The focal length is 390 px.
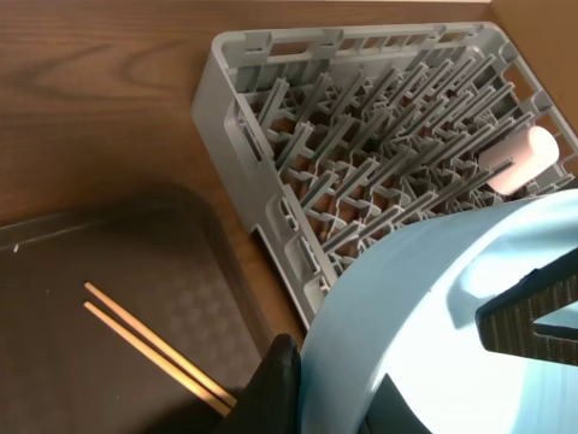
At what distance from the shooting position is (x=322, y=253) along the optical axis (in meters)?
0.316

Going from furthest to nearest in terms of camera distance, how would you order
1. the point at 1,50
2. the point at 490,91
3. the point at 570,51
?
the point at 570,51 → the point at 490,91 → the point at 1,50

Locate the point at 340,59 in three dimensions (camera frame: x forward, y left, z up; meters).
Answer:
(0.481, -0.064, 0.195)

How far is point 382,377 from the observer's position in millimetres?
68

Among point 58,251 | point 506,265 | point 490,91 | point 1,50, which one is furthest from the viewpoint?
point 490,91

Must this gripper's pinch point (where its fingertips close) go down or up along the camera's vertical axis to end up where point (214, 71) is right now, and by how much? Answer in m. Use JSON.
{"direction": "up", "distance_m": 0.169}

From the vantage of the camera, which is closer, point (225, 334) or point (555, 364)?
point (555, 364)

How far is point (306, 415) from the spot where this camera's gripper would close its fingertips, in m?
0.019

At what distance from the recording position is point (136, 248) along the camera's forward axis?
14.38 inches

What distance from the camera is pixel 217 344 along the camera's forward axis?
35.5cm

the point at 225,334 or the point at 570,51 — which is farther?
the point at 570,51

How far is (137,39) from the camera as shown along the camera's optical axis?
460 mm

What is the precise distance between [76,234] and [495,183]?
514 mm

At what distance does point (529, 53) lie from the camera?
0.783m

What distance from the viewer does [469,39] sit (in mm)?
588

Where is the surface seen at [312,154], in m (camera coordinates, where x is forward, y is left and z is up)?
(0.464, -0.029, 0.073)

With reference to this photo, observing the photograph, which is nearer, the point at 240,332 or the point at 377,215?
the point at 240,332

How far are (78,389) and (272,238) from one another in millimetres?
190

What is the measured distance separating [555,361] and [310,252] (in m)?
0.222

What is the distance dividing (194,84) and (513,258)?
16.51 inches

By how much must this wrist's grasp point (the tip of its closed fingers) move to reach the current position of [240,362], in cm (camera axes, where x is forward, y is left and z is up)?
(26.0, 5.2, -9.6)

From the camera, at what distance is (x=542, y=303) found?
4.16 inches

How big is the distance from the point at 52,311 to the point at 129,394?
0.089 m

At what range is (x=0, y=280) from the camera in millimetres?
322

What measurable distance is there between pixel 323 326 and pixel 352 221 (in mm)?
367

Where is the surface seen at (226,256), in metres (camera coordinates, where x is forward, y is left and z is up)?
(0.389, 0.059, -0.038)

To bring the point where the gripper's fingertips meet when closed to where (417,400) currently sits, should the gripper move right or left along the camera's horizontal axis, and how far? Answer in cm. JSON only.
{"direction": "right", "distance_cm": 3.4}
